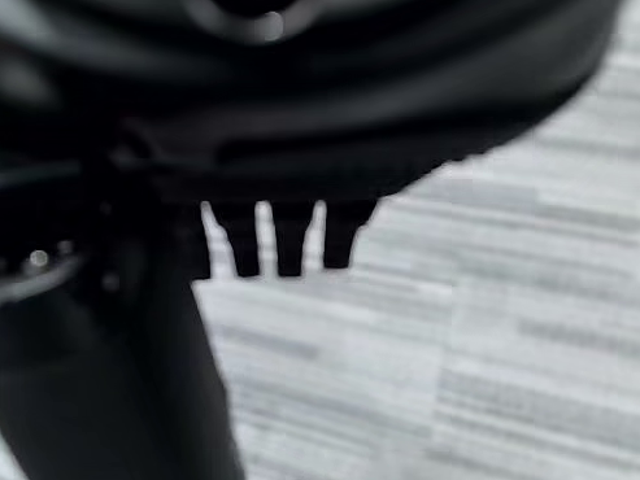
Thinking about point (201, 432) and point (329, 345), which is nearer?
point (201, 432)

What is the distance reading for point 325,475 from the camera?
530 millimetres

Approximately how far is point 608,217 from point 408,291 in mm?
338

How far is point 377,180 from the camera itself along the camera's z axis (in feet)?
0.23

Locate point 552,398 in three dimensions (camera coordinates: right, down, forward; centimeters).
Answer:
(32.7, 22.7, 57.0)

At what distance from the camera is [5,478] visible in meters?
0.55

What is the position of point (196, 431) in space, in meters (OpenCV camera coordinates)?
(-0.022, 0.035, 0.067)

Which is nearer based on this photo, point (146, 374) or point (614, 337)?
point (146, 374)

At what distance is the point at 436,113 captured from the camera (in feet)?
0.19

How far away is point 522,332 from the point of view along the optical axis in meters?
0.61

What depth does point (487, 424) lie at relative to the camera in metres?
0.56

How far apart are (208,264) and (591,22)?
0.434 ft

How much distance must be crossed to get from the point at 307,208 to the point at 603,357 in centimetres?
65.4

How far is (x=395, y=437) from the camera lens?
55.1cm

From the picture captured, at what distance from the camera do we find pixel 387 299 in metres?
0.63

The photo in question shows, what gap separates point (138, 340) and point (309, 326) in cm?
56.6

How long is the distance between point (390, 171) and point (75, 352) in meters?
0.06

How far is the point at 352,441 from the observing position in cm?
54.7

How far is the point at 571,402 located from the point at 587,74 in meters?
0.65

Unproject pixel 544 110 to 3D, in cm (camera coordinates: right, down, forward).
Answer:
(3.3, -1.9, 6.3)

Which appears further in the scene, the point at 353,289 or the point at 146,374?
the point at 353,289
